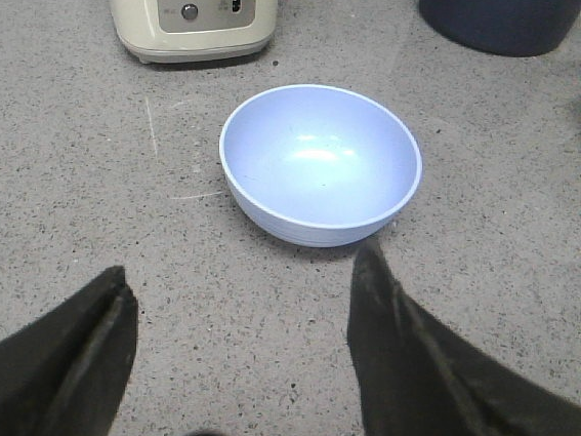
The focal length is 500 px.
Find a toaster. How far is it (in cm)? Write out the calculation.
Position in the image: (176, 15)
Edge pixels: (113, 15), (276, 15)
Size in the image = 276 - 113 = 163 px
Actual size ≈ 14.3 cm
Depth = focal length * actual size / size in the image = 500 * 14.3 / 163 = 43.9 cm
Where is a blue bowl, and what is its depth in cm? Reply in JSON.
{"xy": [322, 164], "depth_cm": 38.8}
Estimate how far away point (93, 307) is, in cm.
8.9
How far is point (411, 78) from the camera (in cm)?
48.1
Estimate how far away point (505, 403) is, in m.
0.07
